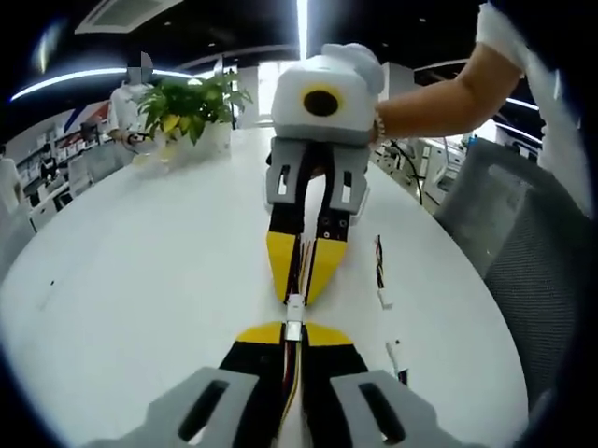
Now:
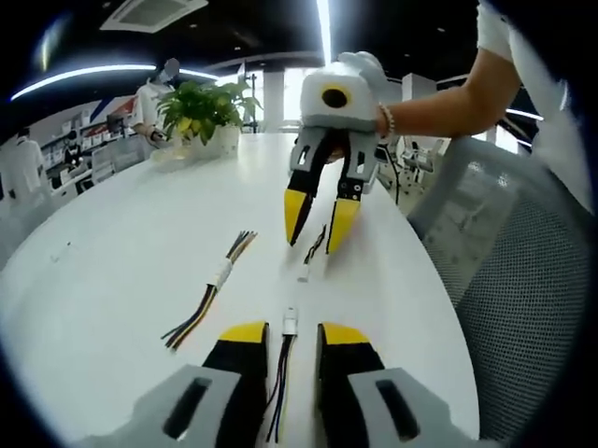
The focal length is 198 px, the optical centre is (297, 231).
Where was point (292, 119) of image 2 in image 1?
[268, 114]
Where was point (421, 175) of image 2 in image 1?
[403, 162]
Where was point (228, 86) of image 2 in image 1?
[217, 79]
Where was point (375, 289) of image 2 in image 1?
[440, 300]
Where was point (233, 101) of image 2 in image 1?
[223, 94]
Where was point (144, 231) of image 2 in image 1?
[147, 260]
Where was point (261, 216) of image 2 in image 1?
hidden
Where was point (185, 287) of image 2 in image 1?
hidden
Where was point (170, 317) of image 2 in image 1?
hidden
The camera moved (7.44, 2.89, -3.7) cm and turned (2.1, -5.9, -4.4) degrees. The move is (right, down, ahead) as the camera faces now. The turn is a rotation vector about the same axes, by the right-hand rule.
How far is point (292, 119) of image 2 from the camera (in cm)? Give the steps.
Same point in image 1: (268, 114)
Lens distortion: too large to triangulate
Estimated depth ≈ 484.0 cm
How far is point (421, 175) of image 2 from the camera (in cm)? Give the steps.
Same point in image 1: (403, 162)
Lens distortion: too large to triangulate
Estimated depth ≈ 289.9 cm
